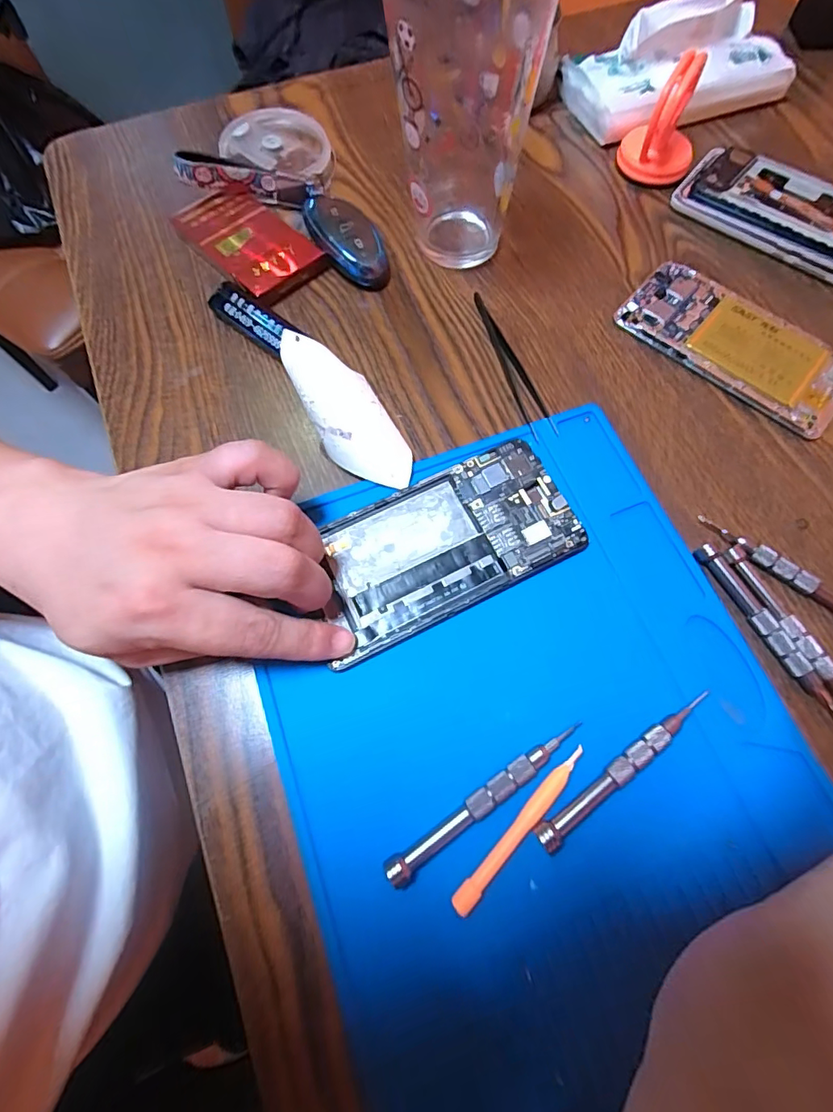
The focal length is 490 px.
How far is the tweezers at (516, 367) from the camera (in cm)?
31.0
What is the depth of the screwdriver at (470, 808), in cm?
21.4
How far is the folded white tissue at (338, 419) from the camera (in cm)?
26.8
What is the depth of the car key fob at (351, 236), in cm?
33.5
